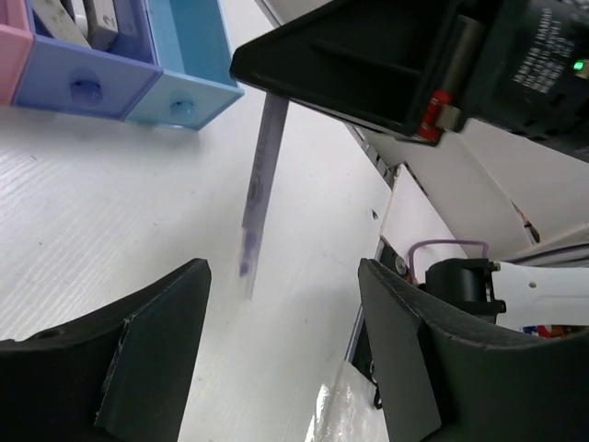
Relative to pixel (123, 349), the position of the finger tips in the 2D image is higher.
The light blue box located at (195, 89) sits 19.4 centimetres from the gripper's fingertips.
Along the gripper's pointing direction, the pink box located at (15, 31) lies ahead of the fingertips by 11.6 centimetres.
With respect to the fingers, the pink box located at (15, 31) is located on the left.
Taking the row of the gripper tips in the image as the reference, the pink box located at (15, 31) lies above it.
